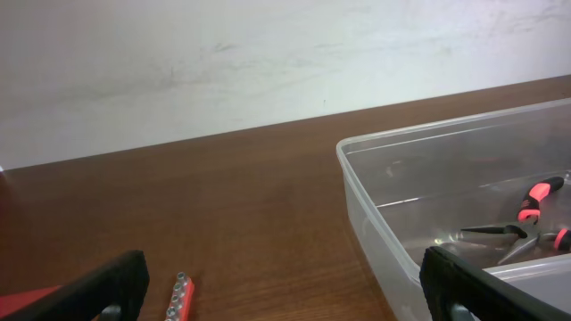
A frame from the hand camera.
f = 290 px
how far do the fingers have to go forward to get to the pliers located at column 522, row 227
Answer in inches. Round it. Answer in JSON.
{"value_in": 6}
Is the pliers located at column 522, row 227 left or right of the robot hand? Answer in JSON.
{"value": "right"}
